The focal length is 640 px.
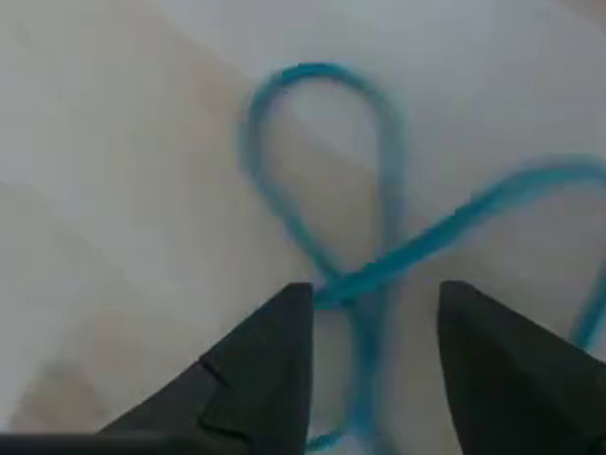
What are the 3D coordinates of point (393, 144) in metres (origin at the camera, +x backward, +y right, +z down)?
(-0.116, 0.017, -0.015)

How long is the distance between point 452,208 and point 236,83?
4.7cm

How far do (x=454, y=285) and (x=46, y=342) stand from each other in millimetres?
81

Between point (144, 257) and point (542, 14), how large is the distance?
0.284 feet

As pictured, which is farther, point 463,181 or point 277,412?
point 463,181

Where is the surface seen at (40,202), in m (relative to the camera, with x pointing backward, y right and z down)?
(-0.129, -0.053, -0.005)

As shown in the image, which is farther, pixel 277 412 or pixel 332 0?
pixel 332 0

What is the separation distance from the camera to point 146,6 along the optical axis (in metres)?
0.123

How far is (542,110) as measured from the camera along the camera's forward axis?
0.112 meters

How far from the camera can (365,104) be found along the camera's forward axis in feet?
0.383

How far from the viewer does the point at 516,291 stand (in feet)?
0.375

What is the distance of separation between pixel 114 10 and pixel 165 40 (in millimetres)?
12

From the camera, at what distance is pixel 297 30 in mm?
118

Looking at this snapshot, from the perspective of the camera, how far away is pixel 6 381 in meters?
0.132

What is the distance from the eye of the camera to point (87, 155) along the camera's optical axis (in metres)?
0.126

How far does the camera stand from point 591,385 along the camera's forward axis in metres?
0.070

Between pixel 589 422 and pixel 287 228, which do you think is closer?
pixel 589 422
